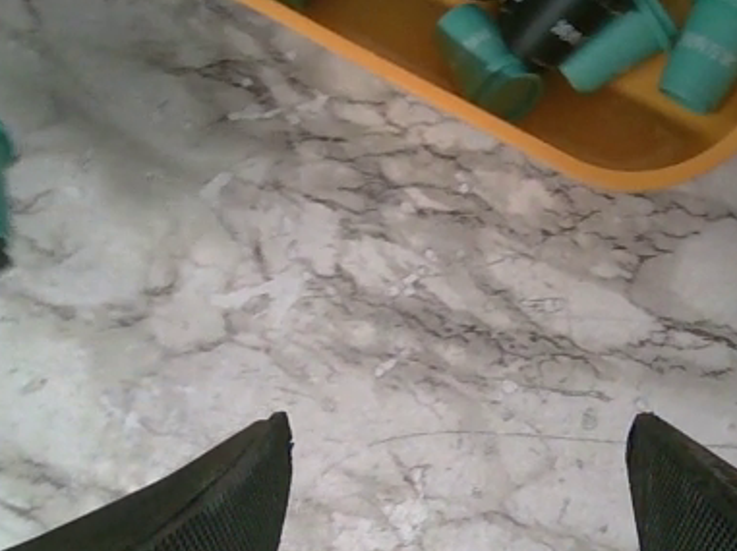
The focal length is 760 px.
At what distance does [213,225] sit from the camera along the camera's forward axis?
36.0 cm

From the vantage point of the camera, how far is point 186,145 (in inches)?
14.50

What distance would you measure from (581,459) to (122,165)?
24.8 centimetres

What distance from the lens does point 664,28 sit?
28.2 cm

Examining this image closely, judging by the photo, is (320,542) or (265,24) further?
(265,24)

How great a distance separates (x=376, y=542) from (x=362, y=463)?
35 millimetres

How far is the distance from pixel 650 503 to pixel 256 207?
0.264 m

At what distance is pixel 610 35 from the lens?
0.281 m

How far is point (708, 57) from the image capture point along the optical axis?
0.278m

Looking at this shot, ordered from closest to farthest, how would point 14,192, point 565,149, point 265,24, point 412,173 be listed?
1. point 565,149
2. point 412,173
3. point 265,24
4. point 14,192

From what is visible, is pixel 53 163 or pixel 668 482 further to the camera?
pixel 53 163

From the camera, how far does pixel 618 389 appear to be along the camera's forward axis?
0.302 metres

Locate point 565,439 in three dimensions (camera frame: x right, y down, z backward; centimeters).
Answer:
(8.2, 6.8, -30.6)

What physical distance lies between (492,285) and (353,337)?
6.5 centimetres

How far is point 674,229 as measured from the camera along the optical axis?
0.303m

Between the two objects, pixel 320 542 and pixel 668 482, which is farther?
pixel 320 542

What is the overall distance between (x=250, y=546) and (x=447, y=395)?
0.205 meters

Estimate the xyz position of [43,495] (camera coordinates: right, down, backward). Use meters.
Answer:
(-0.152, 0.104, -0.370)

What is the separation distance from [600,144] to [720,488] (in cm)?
23.7

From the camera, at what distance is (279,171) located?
35.4 cm

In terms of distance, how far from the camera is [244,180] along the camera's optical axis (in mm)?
359

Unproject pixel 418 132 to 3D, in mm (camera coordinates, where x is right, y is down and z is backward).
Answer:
(23, -62, -338)

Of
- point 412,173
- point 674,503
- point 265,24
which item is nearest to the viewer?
point 674,503
